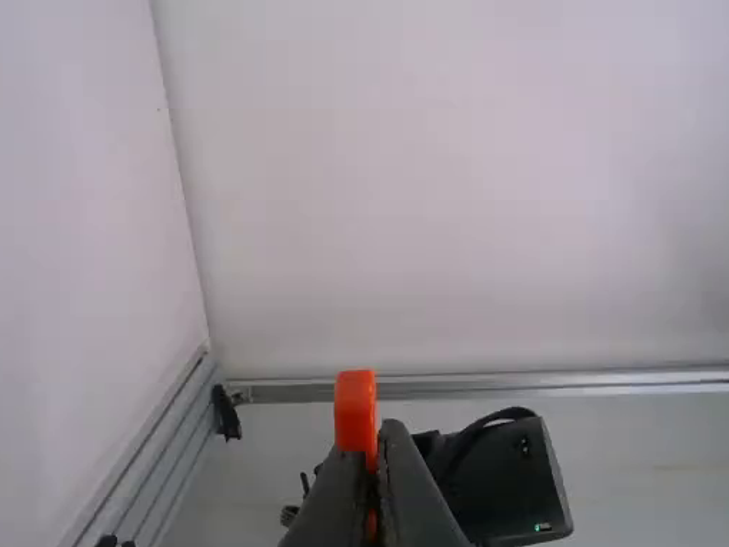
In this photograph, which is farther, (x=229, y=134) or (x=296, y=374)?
(x=296, y=374)

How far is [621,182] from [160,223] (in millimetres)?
732

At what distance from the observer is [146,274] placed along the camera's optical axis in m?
0.810

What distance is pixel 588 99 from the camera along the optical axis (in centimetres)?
84.4

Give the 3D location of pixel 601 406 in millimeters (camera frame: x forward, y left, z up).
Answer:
(989, -419, -235)

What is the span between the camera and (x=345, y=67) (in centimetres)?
86.0

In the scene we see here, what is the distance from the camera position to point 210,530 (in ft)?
3.060

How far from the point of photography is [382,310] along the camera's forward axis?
1.001m

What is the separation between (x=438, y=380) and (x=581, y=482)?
27.8 centimetres

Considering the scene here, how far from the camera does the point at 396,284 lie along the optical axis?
98.0 cm

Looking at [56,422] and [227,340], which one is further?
[227,340]

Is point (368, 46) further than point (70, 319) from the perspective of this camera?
Yes

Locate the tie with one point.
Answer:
(356, 407)

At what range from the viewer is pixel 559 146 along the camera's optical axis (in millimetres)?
873

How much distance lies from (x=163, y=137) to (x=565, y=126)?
63.5 centimetres

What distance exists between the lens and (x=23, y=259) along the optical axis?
555mm

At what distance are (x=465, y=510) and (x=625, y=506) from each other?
28.56 inches

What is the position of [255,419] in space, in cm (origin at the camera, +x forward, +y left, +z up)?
(102.4, 19.8, -26.3)
